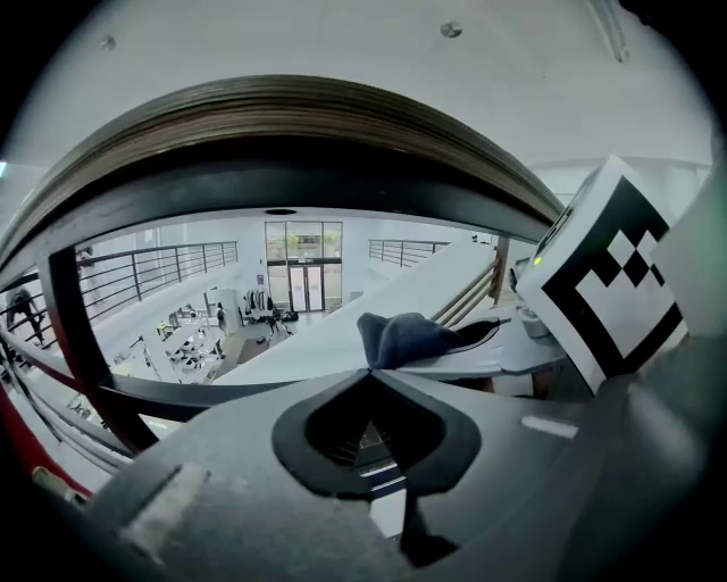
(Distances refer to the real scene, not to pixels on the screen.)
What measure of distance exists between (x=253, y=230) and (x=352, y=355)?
701.9 centimetres

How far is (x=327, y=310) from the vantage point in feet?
27.47

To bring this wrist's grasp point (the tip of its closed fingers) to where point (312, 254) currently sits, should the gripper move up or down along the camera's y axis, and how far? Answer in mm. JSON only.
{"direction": "up", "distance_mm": 1624}

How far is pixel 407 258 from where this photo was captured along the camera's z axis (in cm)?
506.1

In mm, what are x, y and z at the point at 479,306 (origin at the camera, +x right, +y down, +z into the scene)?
(1720, 269, 2350)

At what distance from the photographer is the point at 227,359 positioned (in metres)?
4.46

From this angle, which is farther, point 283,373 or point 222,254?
point 222,254

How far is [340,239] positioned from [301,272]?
2.33m

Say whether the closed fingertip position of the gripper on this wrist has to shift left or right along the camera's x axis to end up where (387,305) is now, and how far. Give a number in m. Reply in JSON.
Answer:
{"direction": "right", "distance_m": 0.221}

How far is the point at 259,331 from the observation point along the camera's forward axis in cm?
634.7

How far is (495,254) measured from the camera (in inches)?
88.67

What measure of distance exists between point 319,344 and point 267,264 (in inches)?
261.83

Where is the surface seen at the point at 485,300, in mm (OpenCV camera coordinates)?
(1844, 186, 2373)

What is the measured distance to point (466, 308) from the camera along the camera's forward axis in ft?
7.40

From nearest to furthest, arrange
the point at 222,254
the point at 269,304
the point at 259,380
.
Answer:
the point at 259,380, the point at 222,254, the point at 269,304

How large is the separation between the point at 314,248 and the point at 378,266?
3.04 meters

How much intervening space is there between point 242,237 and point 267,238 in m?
1.05

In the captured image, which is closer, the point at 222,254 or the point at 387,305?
the point at 387,305

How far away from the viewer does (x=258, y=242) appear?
641.4 centimetres

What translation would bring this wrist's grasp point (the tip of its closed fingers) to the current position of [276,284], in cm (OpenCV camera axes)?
(-411.9, -23.6, 719.9)

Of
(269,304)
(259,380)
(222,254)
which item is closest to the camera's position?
(259,380)

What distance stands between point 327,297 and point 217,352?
517.0 centimetres

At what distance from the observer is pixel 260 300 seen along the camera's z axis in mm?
6746

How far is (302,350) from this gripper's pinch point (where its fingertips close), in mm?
1838

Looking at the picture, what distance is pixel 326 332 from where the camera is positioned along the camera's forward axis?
1737 mm

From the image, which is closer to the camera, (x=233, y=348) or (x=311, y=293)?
(x=233, y=348)

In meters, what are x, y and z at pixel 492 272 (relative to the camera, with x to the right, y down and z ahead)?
(1.899, -0.250, 2.272)
